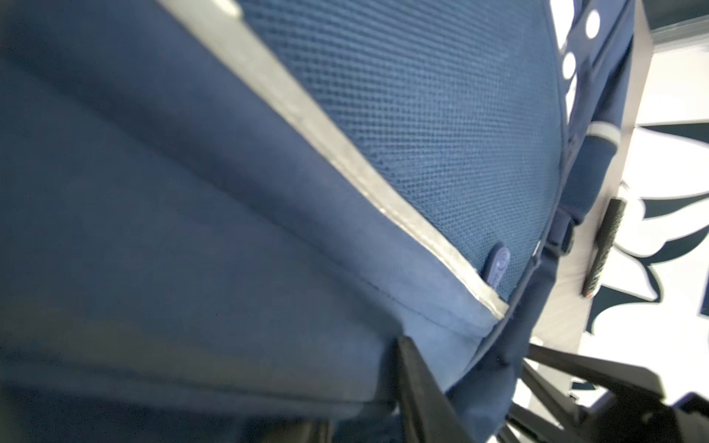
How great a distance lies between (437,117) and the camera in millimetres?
76

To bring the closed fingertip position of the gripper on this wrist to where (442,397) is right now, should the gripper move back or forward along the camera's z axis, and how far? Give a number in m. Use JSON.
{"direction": "back", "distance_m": 0.025}

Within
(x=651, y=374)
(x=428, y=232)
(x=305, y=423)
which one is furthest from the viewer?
(x=651, y=374)

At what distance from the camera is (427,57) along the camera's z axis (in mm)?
69

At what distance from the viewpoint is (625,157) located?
52.2 cm

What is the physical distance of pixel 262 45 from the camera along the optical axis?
0.161 ft

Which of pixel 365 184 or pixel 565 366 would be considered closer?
pixel 365 184

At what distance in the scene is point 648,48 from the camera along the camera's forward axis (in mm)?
503

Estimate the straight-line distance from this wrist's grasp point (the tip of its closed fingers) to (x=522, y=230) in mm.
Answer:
102

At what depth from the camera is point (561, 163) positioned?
14.7 centimetres

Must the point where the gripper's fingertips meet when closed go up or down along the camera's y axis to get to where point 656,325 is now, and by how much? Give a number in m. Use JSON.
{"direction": "down", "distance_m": 0.158}

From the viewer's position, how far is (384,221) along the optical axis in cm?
7.4

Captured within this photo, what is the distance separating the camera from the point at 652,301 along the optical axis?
0.496 m

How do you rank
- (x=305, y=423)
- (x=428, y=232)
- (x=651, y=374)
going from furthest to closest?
(x=651, y=374) → (x=428, y=232) → (x=305, y=423)

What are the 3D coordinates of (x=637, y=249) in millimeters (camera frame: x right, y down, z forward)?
(575, 72, 518)

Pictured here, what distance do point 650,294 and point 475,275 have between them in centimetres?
67.2

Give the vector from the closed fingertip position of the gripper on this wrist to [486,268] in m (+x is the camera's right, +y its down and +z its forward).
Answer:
(0.058, -0.027, 0.019)

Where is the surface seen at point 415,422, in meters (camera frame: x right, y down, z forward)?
(0.015, 0.053, 0.068)

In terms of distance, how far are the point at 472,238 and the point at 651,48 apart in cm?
76.0

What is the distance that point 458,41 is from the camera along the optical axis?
0.074 m

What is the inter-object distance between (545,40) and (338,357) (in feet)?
0.462

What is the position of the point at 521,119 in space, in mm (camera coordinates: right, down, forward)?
(71, -38, 110)

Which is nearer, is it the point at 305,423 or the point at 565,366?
the point at 305,423

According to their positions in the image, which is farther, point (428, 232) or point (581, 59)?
point (581, 59)

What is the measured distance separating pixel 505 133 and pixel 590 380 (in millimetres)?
159

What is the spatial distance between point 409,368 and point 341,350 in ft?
0.074

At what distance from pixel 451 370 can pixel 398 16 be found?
12.4 centimetres
